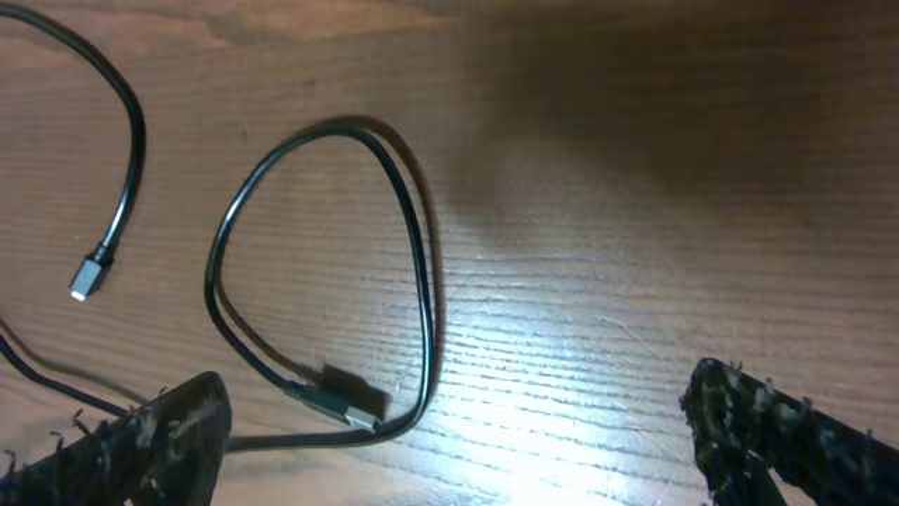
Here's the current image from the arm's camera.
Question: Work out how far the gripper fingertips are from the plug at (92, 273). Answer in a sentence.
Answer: The distance from the fingertips to the plug at (92, 273) is 8.2 in.

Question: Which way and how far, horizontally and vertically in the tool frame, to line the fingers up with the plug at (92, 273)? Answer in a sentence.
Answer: The sideways and vertical offset from the gripper's axis to the plug at (92, 273) is 6.7 in left and 1.1 in down.

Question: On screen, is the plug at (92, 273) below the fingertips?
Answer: No.

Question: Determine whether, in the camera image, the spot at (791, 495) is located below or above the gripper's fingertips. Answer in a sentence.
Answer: In the camera image, the spot at (791, 495) is below the gripper's fingertips.

